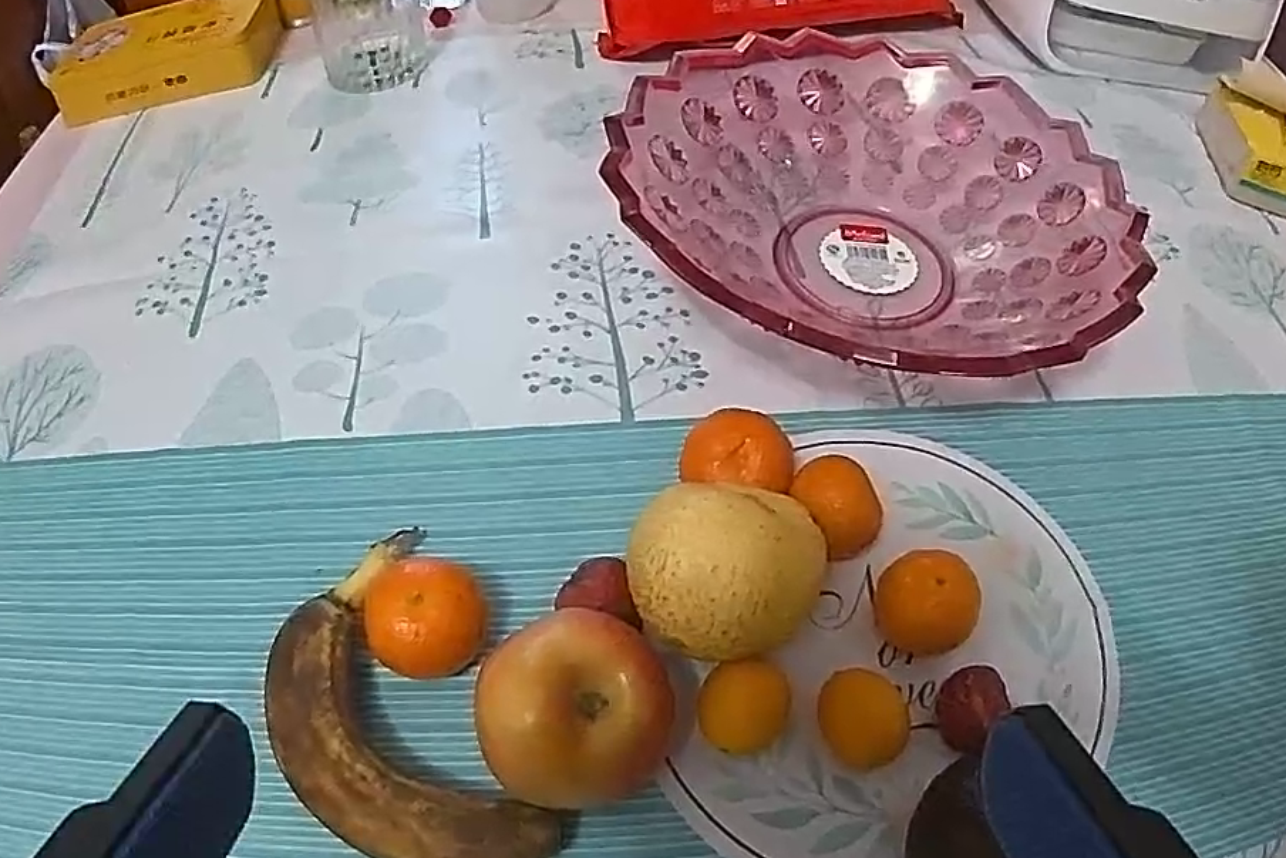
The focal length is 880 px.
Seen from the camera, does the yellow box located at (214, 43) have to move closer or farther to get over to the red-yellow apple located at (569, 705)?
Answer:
closer
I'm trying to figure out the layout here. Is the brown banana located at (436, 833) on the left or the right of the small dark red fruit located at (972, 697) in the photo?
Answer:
left
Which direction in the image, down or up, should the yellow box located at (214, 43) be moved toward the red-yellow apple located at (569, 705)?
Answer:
down
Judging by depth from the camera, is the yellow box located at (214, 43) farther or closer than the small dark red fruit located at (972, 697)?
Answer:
farther
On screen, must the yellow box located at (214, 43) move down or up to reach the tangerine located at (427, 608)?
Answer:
down
